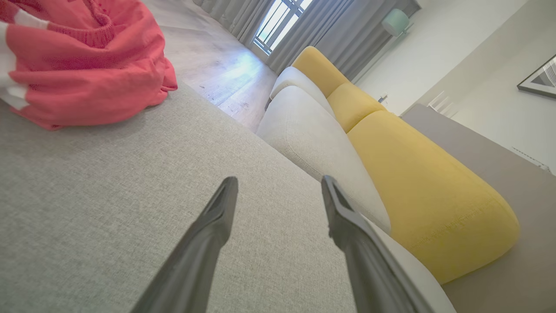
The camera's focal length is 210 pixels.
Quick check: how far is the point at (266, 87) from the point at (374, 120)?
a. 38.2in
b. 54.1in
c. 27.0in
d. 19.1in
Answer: b
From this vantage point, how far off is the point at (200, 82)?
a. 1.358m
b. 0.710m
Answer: a
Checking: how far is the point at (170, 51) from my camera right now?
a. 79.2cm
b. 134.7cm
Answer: b
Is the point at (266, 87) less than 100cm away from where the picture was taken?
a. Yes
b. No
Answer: b
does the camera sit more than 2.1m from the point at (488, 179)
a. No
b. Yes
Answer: a
